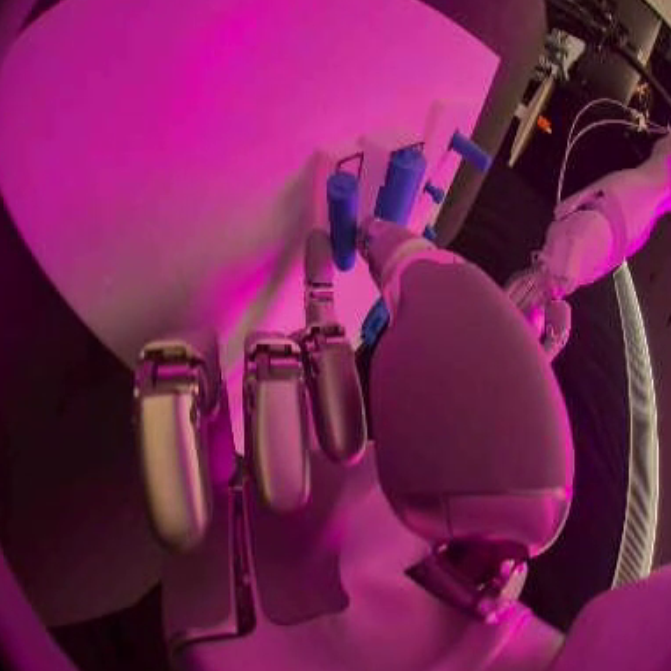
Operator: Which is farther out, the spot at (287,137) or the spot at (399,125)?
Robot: the spot at (399,125)
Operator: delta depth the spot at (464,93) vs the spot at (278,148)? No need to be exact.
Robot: 7cm
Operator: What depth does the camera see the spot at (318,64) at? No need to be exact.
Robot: 7cm
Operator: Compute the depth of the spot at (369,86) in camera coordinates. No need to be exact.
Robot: 9cm
